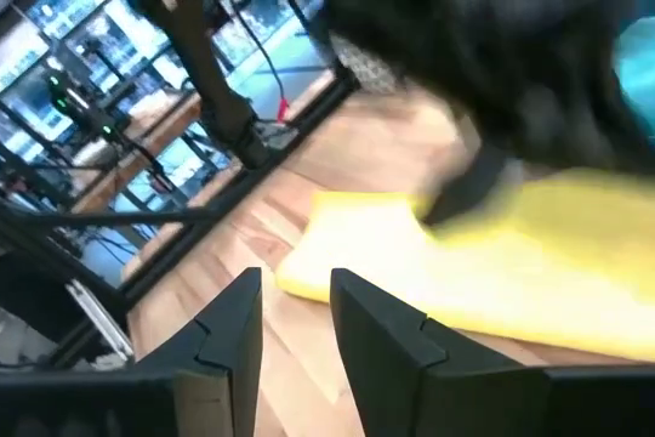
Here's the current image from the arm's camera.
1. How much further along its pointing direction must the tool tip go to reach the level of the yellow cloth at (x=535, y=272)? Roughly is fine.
The yellow cloth at (x=535, y=272): 7 in.
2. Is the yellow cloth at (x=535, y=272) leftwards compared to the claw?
nope
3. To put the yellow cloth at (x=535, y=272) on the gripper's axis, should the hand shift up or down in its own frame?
Move the gripper down.
